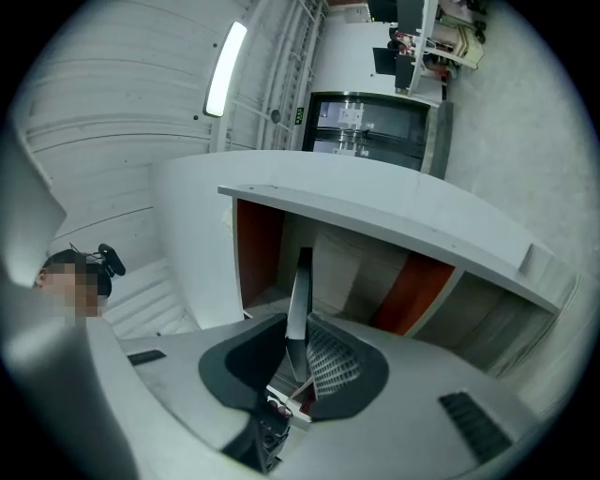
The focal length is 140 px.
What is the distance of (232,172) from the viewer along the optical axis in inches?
14.36

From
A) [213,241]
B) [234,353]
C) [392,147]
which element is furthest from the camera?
[392,147]

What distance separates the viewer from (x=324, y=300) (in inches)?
13.58

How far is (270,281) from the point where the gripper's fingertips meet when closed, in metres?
0.28

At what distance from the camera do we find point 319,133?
2.68 meters

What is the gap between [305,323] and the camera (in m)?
0.10

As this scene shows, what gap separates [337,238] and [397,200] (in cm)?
13.3

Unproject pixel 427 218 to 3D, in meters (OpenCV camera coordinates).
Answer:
(0.213, -0.036, 0.188)

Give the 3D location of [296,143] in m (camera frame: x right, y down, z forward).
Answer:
(-0.064, -1.979, 2.562)

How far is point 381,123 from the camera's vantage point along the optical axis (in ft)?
6.73

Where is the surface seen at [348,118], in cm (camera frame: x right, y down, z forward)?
(99.8, -251.2, 228.7)

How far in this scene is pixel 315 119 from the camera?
257.3cm

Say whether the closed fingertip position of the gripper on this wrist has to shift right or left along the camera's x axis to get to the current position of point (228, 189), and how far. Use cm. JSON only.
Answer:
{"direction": "left", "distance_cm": 10.1}

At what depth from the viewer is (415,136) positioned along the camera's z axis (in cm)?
184.9

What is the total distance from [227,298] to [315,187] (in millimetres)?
691

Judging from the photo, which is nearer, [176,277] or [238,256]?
[238,256]

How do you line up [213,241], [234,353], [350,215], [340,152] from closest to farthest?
[234,353] → [350,215] → [213,241] → [340,152]

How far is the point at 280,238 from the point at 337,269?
0.15 meters

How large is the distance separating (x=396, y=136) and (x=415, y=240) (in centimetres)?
329.7

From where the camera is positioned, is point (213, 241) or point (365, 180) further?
point (213, 241)

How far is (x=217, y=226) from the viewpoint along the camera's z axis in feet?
1.57

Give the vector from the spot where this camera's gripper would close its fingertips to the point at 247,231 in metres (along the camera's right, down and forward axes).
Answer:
(-0.084, -0.069, 0.126)

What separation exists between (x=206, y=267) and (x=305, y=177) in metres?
0.69

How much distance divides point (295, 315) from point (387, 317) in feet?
0.64

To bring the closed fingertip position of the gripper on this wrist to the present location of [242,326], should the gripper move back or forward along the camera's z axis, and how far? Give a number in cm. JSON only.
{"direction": "back", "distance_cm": 3.3}

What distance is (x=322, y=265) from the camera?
31.7 centimetres

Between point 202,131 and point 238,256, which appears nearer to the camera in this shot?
point 238,256
